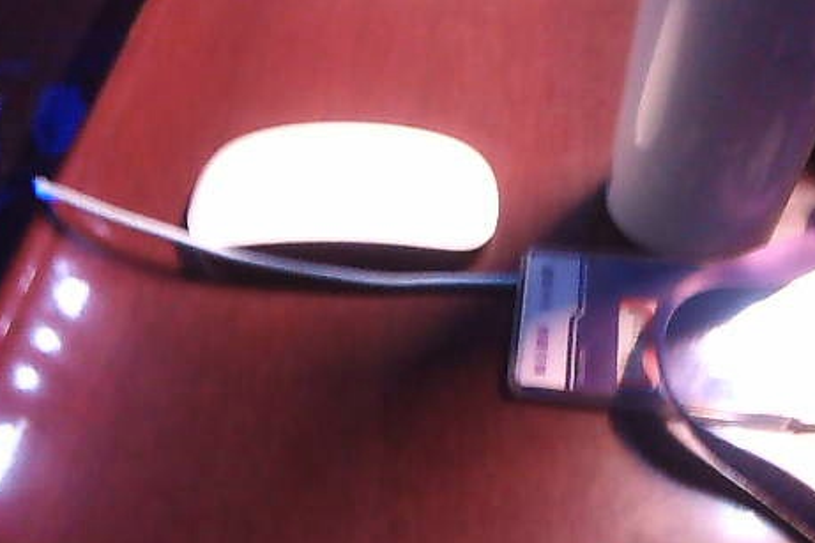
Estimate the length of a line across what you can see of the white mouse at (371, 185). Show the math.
Actual span ≈ 11.4 cm
Opposite edges: (196, 181), (498, 189)
Span in the image = √((498 - 196)² + (189 - 181)²) = 302 px
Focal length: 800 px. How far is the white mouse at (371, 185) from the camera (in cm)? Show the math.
Depth = focal length · actual span / span in the image = 800 · 11.4 / 302 = 30.2 cm
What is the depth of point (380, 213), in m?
0.289
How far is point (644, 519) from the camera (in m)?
0.232
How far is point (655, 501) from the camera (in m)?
0.235
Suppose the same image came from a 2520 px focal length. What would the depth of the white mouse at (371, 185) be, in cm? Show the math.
Depth = focal length · actual span / span in the image = 2520 · 11.4 / 302 = 95.1 cm
